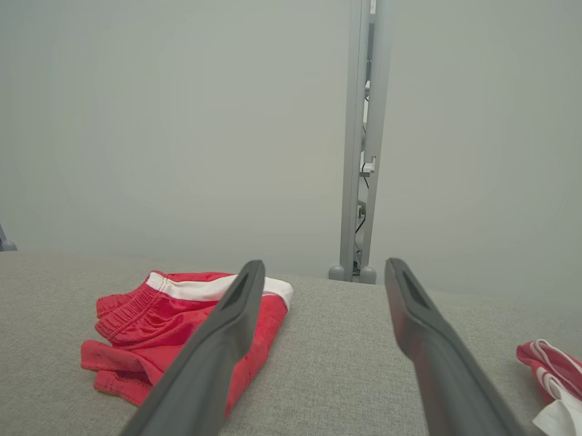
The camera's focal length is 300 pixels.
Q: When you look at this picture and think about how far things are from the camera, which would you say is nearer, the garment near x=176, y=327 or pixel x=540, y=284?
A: The closer one is the garment near x=176, y=327.
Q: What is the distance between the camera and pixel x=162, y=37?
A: The camera is 64.6 cm from pixel x=162, y=37.
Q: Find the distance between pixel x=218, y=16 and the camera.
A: Roughly 61.1 cm.
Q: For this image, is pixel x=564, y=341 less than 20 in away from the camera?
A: Yes.
